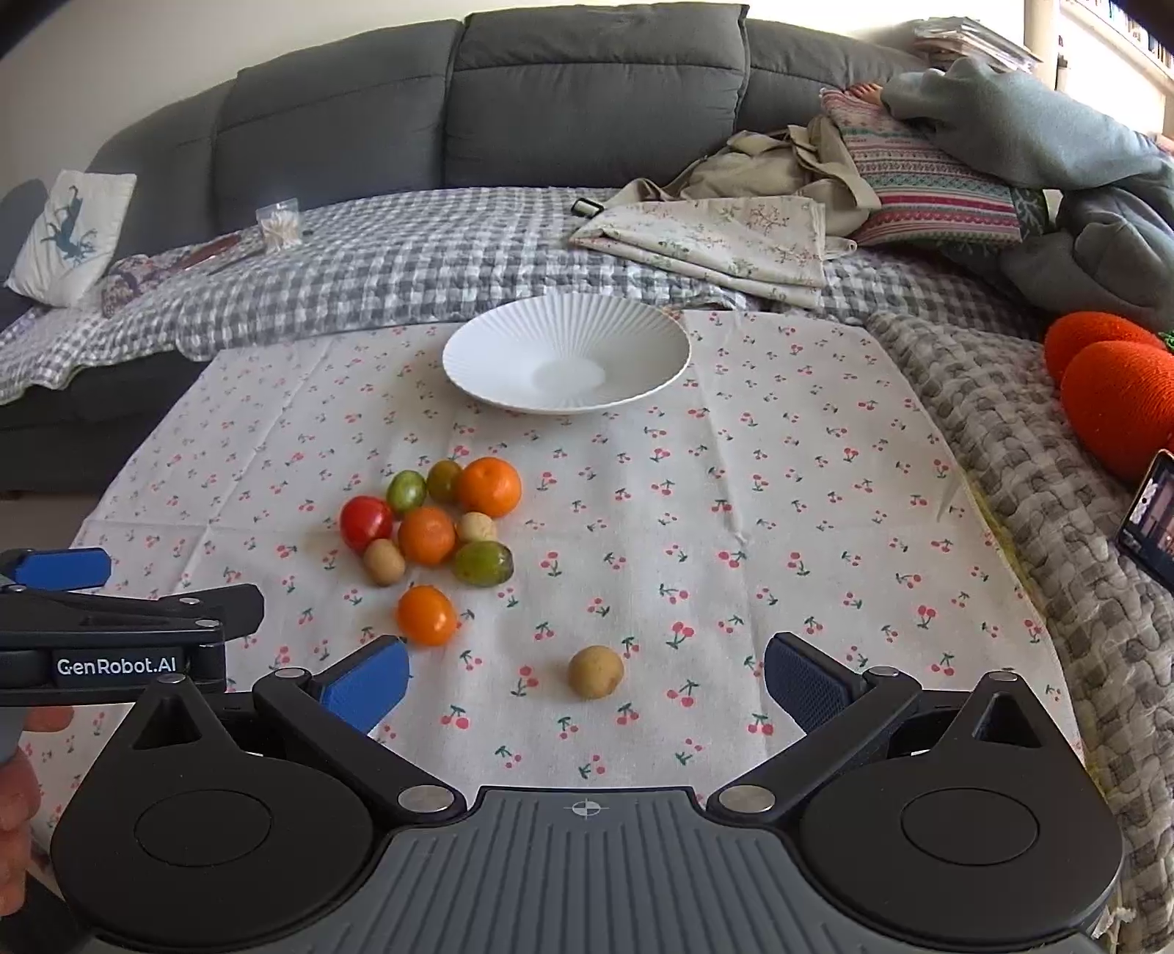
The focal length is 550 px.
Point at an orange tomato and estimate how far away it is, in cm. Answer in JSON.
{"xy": [486, 485], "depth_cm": 34.6}
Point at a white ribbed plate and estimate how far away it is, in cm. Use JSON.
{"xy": [548, 352], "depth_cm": 50.4}
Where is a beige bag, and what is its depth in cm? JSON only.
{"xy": [800, 160], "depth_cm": 67.9}
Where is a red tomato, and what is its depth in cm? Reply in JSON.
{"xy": [365, 518], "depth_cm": 33.0}
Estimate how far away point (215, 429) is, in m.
0.458
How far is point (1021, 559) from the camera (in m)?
0.297
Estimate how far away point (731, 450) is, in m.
0.408
